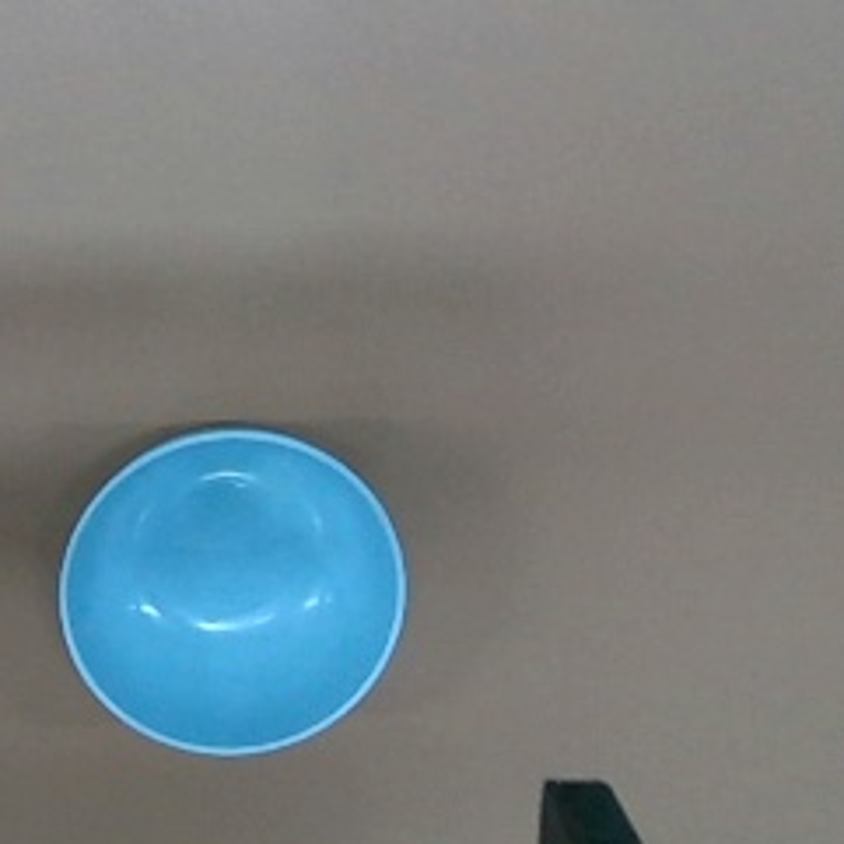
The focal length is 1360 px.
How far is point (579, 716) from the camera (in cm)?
61.0
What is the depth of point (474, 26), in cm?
54.6
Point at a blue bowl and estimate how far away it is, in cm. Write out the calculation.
Location: (232, 586)
Opposite edges: (61, 591), (407, 591)
Size in the image = 407 - 61 = 346 px
Physical size ~ 13.6 cm
Distance from the camera = focal length * physical size / size in the image = 1360 * 13.6 / 346 = 53.5 cm
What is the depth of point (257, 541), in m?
0.574
